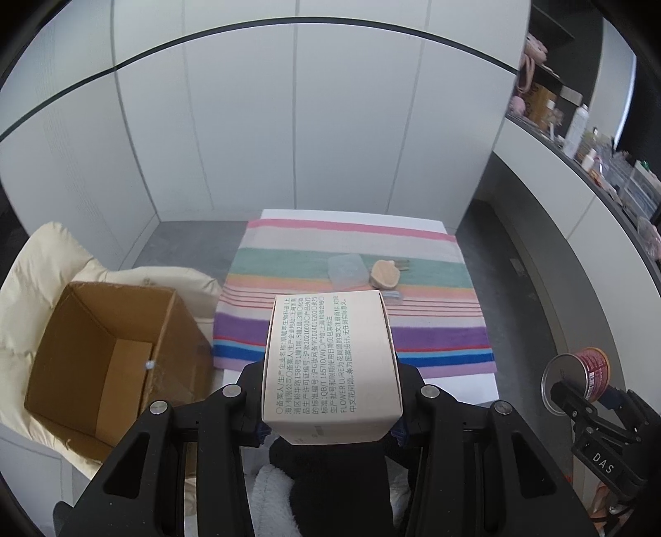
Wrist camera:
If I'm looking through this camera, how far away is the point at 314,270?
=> 575 millimetres or so.
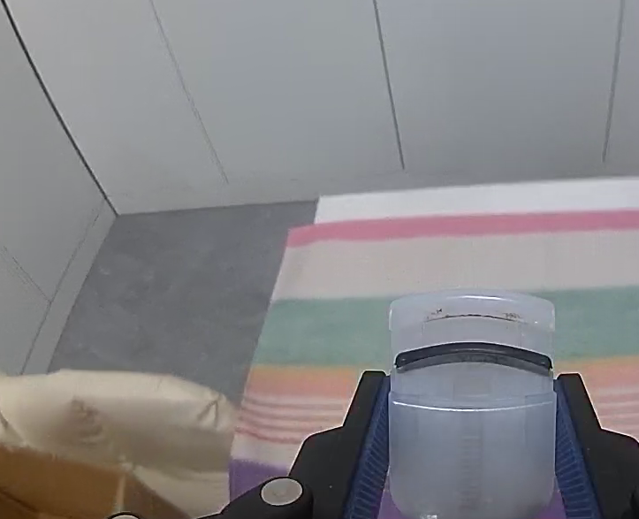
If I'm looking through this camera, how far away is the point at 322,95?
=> 1144 millimetres or so.
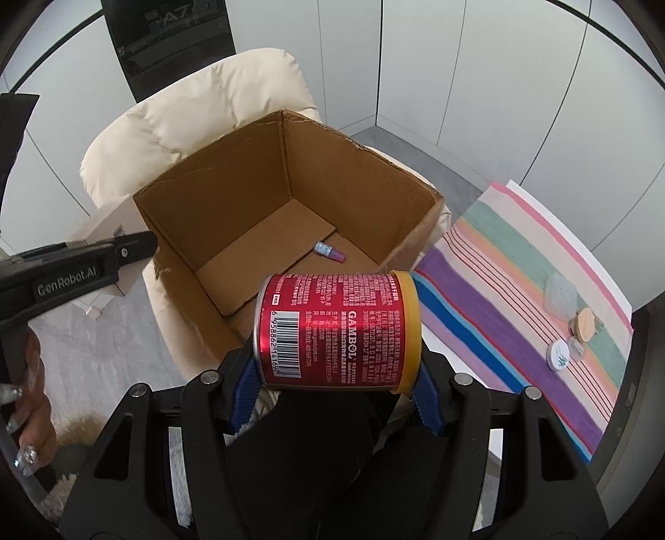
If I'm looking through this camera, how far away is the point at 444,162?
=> 1194 millimetres or so.
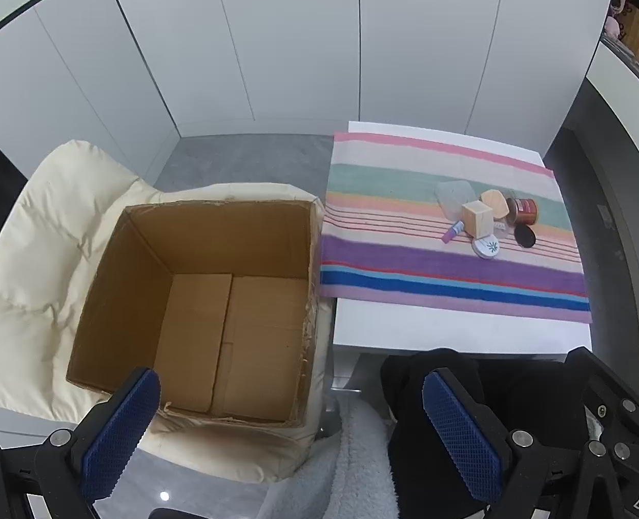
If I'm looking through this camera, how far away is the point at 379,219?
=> 593 millimetres or so.
